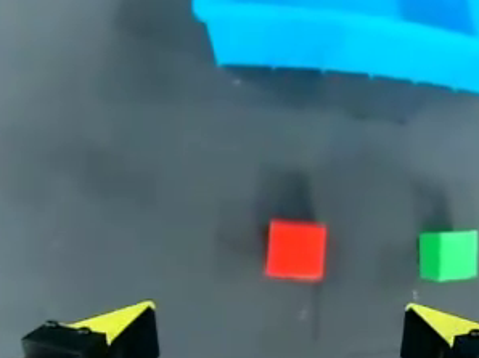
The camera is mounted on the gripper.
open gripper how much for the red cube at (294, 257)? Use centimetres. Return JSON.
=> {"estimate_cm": 3.1}
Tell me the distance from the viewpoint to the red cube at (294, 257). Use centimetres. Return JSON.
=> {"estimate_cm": 18.0}
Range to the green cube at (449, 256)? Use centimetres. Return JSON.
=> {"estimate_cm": 18.6}
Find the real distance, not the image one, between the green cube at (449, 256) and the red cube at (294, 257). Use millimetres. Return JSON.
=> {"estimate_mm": 96}
